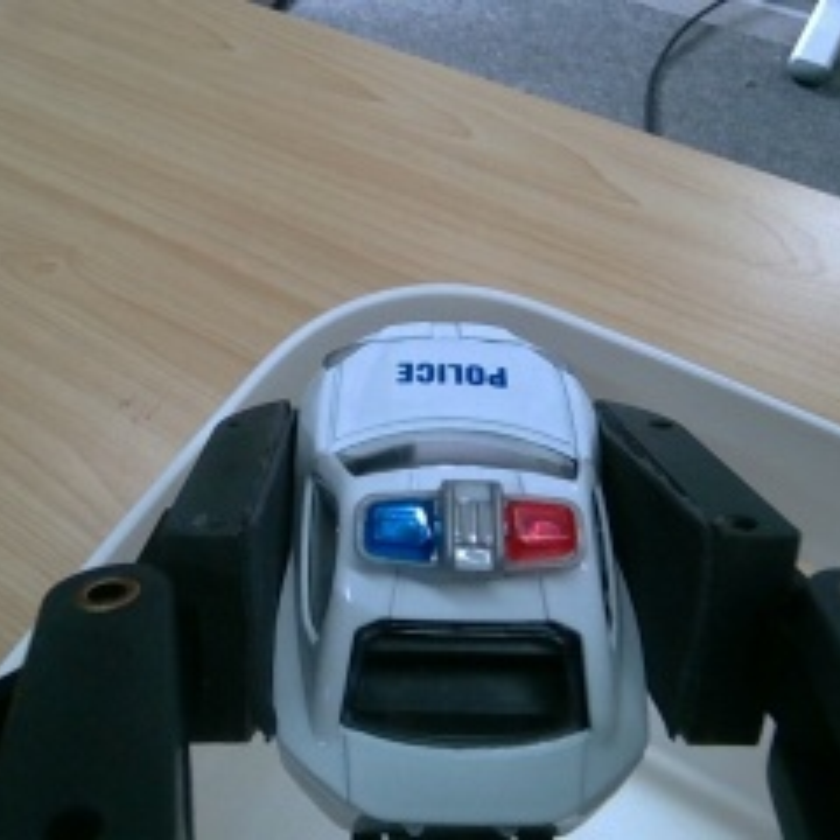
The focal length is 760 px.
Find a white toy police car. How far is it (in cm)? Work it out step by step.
Location: (463, 684)
Edge pixels: (288, 577), (617, 577)
Apparent span = 617 - 288 = 329 px
Real span: about 3.8 cm
Distance from the camera = focal length * real span / apparent span = 760 * 3.8 / 329 = 8.8 cm
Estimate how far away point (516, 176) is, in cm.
35.1
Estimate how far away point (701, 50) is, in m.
1.373
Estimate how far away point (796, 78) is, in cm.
132.5
